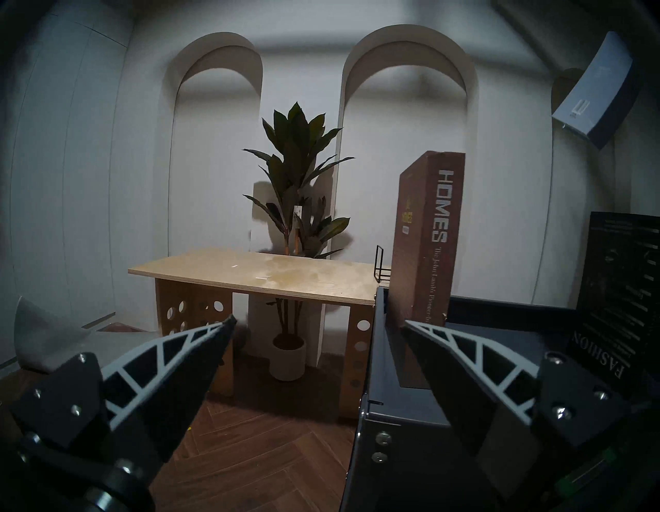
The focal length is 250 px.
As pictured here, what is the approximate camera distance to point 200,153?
173.7 cm

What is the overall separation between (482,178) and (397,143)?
55.5 centimetres

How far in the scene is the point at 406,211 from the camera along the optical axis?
34.5 cm

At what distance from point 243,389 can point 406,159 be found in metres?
1.69

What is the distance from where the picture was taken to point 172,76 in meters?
1.57

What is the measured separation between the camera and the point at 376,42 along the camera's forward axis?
1407 mm

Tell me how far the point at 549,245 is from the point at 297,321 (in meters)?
1.76

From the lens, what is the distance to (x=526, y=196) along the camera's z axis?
4.261 feet

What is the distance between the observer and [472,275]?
4.647 ft

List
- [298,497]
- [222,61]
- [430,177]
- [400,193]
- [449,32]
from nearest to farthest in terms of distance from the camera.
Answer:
1. [430,177]
2. [400,193]
3. [298,497]
4. [449,32]
5. [222,61]

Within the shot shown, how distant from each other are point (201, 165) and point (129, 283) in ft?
3.50

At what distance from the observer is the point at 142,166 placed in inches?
63.41

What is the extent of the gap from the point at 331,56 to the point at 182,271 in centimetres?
142.5

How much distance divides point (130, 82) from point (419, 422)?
2.45 meters

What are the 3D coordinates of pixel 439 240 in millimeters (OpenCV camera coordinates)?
(122, -15, 259)

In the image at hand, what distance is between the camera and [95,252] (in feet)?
5.31

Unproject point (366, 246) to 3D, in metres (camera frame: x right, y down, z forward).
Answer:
(0.286, -0.056, 1.674)

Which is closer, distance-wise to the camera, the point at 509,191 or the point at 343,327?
the point at 509,191

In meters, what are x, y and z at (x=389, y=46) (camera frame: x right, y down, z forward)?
(0.430, -1.363, 1.454)

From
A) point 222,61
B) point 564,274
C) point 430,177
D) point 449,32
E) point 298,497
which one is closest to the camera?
point 430,177

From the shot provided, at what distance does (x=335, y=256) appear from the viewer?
172.0 cm

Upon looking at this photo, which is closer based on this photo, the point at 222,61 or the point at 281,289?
the point at 281,289

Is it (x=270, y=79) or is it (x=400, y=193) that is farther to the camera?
(x=270, y=79)
